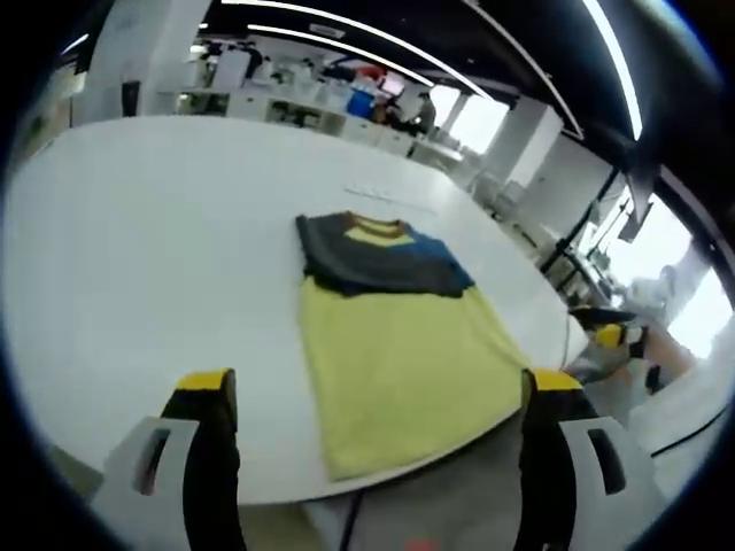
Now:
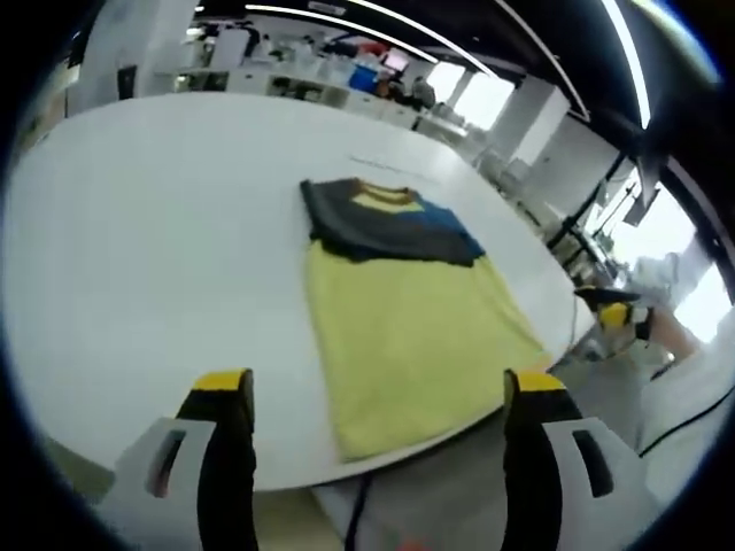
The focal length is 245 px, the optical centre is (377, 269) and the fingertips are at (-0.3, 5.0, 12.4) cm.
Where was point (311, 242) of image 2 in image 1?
[305, 278]
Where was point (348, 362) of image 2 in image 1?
[339, 390]
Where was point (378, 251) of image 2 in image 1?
[368, 286]
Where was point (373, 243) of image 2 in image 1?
[364, 279]
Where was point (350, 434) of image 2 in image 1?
[340, 455]
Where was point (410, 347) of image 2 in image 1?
[400, 377]
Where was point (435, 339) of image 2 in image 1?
[424, 369]
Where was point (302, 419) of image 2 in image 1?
[294, 439]
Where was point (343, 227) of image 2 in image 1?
[336, 263]
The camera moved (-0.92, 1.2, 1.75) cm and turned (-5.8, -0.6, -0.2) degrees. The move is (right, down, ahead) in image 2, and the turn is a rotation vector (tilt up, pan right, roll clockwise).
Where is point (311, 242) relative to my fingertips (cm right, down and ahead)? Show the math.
Same point in image 1: (305, 278)
Lens distortion: too large to triangulate
Depth: about 29.3 cm
Right of the camera: about -8.1 cm
Down from the camera: about -3.3 cm
Offset = (right, down, depth) - fingertips = (-8.1, -3.3, 29.3) - (-0.3, 5.0, 12.4) = (-7.8, -8.3, 16.9) cm
Between the fingers? no
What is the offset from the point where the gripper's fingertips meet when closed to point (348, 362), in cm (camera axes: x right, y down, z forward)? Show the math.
Same point in image 1: (339, 390)
Lens distortion: small
With the camera's turn undone = (339, 390) rotated by (5.8, 0.6, 0.2) degrees = (343, 360)
Disparity in x = 343 - 348 = -5 px, too small to triangulate
Depth: about 21.5 cm
Right of the camera: about -2.7 cm
Down from the camera: about 8.6 cm
Offset = (right, down, depth) - fingertips = (-2.7, 8.6, 21.5) - (-0.3, 5.0, 12.4) = (-2.4, 3.6, 9.1) cm
Between the fingers? no
